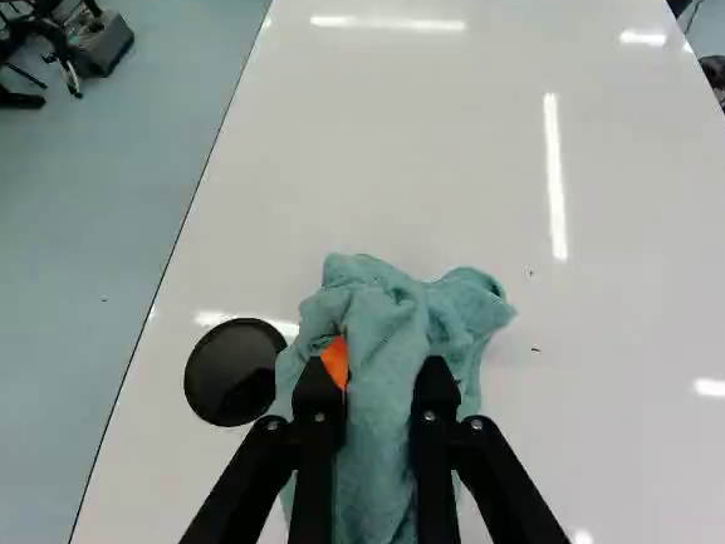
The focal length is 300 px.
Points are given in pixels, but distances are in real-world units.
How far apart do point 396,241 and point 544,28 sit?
40.1cm

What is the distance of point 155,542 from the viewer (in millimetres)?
194

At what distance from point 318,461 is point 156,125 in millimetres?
1929

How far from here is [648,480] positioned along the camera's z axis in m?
0.195

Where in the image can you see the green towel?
(385,341)

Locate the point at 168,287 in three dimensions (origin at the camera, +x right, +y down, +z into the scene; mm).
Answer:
(-180, 15, 284)

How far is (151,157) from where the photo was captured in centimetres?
146.1

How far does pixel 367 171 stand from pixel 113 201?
1519mm

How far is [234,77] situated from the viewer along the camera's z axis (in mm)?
1659

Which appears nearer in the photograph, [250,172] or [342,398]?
[342,398]

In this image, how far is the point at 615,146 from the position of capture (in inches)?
13.04

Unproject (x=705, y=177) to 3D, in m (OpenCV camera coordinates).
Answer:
(0.368, -0.102, 0.308)

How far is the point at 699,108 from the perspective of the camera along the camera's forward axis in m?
0.351

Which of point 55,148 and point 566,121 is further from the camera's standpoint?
point 55,148

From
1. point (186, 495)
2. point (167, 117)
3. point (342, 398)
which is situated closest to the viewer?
point (342, 398)

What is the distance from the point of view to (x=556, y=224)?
0.293m

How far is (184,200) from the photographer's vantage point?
1337mm

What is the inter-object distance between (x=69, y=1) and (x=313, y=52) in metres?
2.573
